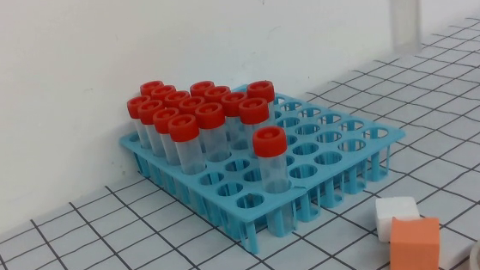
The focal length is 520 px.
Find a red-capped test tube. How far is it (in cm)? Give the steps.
Position in the image: (210, 116)
Edge pixels: (207, 103), (221, 160)
Size in the image = √((221 - 207)² + (160 - 103)²) = 59 px
Real size ≈ 6.0 cm
Distance = focal length × real size / size in the image = 520 × 6.0 / 59 = 52.9 cm
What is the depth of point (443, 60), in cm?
82.1
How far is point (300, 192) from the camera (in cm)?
47.7
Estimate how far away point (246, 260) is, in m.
0.49
